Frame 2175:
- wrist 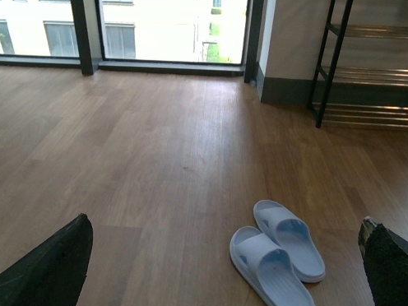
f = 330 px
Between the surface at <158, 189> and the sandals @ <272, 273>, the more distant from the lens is the surface at <158, 189>.
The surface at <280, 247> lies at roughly 26.3 inches from the camera.
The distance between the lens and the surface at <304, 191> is 35.7 inches.
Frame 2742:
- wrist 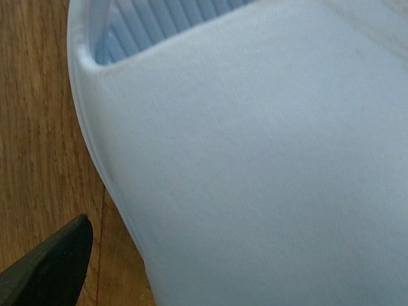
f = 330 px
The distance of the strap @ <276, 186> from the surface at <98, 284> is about 3.9 inches.
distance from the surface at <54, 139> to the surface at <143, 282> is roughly 2.6 inches
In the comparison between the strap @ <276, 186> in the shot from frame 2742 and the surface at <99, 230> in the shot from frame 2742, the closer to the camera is the strap @ <276, 186> in the shot from frame 2742.
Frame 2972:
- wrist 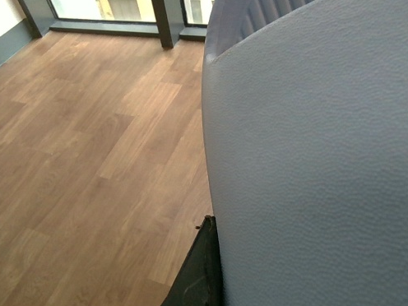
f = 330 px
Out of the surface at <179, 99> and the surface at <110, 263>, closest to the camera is the surface at <110, 263>.
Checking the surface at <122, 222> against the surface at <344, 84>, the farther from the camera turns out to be the surface at <122, 222>.
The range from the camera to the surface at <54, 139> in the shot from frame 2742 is 4.6 inches.
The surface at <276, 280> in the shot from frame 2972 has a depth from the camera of 2.6 inches.
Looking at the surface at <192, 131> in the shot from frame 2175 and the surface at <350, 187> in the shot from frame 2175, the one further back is the surface at <192, 131> in the shot from frame 2175.
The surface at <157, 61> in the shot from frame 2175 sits 74.5 inches from the camera.
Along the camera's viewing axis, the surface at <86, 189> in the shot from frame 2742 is 4.7 inches out.
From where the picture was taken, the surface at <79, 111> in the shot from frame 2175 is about 52.1 inches away.
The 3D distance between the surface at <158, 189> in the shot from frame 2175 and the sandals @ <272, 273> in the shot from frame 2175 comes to 15.2 inches.
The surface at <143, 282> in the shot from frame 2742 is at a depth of 5.1 inches.
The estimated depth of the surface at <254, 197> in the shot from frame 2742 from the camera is 2.6 inches.
